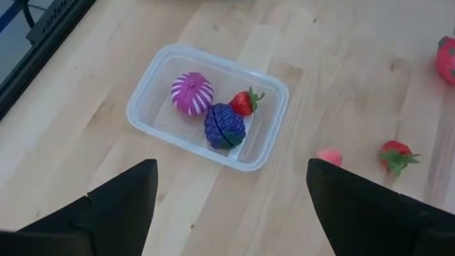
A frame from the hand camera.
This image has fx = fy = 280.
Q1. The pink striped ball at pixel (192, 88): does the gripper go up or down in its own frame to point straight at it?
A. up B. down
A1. B

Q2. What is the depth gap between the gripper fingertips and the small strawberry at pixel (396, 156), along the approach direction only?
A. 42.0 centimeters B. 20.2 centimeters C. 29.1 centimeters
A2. B

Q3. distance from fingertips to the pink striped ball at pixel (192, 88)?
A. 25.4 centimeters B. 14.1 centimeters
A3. A

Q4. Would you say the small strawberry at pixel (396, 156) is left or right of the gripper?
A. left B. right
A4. B

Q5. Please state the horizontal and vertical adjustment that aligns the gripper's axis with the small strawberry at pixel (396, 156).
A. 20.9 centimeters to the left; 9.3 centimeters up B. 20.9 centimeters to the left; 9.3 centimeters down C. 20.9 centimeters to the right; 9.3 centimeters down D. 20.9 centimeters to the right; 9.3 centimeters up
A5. C

